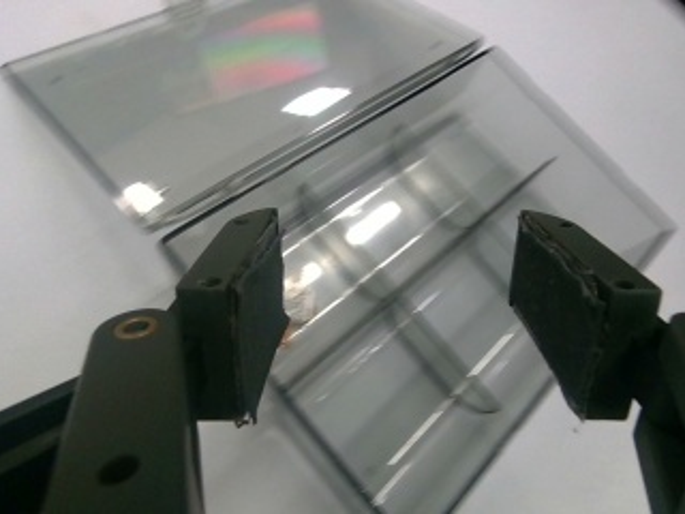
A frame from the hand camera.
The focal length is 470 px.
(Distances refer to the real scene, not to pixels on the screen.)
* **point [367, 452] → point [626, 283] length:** 135 millimetres.
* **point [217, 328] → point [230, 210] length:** 98 millimetres.
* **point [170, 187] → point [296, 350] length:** 90 millimetres.
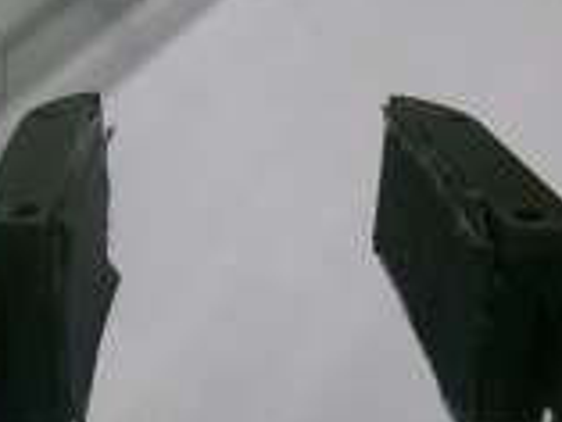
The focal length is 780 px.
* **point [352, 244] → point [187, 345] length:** 62 millimetres.
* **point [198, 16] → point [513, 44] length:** 125 millimetres.
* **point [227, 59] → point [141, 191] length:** 60 millimetres.
